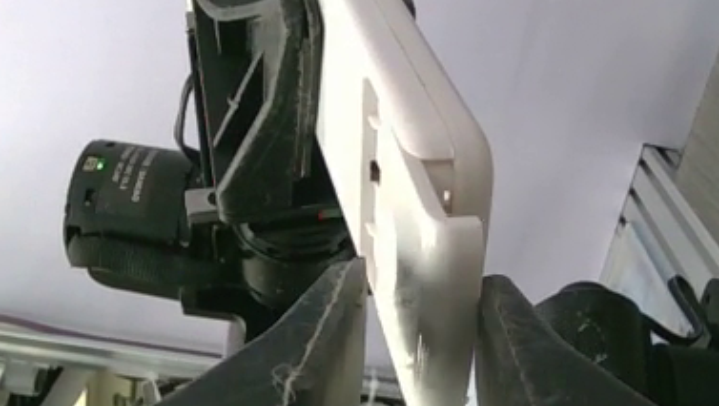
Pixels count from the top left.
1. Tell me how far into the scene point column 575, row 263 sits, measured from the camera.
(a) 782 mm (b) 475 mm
a
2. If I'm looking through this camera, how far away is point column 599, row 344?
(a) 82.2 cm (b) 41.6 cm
b
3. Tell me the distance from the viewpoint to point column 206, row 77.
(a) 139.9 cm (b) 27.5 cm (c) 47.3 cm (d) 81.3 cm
b
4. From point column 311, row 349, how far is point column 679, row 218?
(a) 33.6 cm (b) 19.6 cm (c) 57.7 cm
c
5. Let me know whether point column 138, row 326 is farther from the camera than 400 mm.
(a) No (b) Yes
b
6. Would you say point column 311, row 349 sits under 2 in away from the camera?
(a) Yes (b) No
b
